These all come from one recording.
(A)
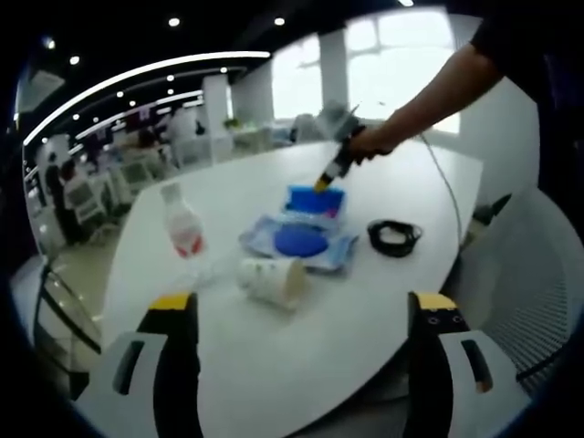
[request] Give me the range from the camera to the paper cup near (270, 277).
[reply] I'd estimate 0.234 metres.
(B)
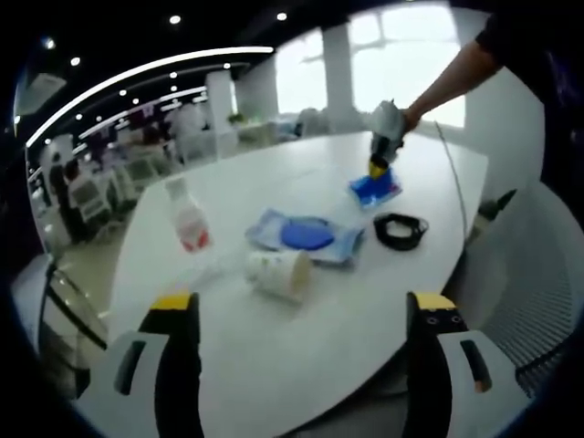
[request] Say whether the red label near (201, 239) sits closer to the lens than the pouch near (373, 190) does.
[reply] yes
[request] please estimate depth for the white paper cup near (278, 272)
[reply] 0.235 metres from the camera.
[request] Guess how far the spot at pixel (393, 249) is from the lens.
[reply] Its depth is about 0.328 metres.
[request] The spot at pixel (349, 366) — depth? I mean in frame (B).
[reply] Around 0.165 metres.
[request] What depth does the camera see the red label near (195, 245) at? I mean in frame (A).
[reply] Looks like 0.261 metres.
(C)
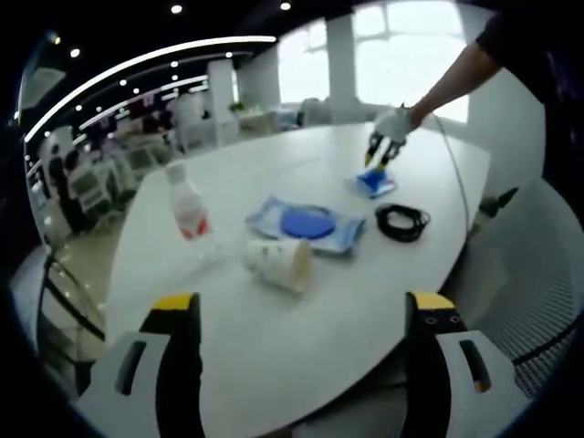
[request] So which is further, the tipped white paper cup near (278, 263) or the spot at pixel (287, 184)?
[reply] The spot at pixel (287, 184) is the farther one.
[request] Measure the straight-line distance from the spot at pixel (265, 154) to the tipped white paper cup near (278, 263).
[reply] I get 0.688 metres.
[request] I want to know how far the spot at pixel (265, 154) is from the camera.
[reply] Looks like 0.825 metres.
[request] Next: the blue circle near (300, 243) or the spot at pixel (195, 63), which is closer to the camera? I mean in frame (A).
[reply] Should be the blue circle near (300, 243).
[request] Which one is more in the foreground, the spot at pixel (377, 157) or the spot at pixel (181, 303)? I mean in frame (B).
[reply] That's the spot at pixel (181, 303).
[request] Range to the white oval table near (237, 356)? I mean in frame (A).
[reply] The camera is 0.183 metres from the white oval table near (237, 356).
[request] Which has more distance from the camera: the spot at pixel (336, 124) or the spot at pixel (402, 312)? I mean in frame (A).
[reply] The more distant is the spot at pixel (336, 124).
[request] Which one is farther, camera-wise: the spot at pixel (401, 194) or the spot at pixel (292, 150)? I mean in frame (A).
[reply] The spot at pixel (292, 150) is more distant.
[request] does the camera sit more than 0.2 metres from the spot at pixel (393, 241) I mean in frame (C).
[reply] yes
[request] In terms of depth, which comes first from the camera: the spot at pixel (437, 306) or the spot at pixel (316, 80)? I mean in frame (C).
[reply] Looks like the spot at pixel (437, 306).
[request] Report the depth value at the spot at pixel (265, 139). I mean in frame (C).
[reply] Close to 1.137 metres.
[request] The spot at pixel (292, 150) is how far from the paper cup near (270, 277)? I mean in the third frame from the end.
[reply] Approximately 1.129 metres.
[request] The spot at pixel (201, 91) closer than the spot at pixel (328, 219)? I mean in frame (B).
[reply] no
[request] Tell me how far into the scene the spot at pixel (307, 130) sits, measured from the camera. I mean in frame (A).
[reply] About 2.454 metres from the camera.
